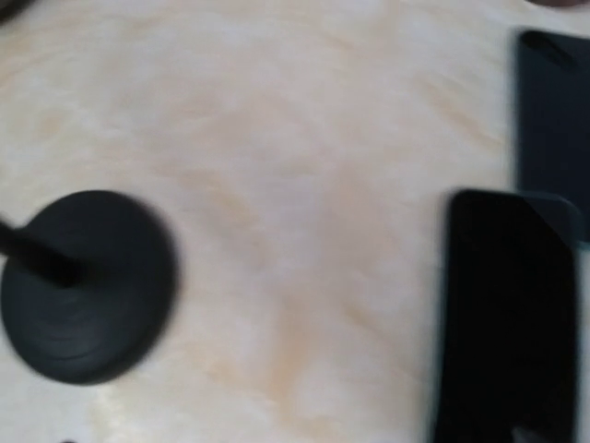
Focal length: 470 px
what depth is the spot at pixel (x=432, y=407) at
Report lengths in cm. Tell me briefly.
Somewhere near 19.9 centimeters.
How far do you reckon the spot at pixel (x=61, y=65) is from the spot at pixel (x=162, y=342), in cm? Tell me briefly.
About 23.5 centimeters apart.
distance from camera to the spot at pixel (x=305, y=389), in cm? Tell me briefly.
Roughly 21.9 centimeters from the viewpoint.
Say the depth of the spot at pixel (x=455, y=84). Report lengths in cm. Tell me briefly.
Estimated at 27.6 centimeters.
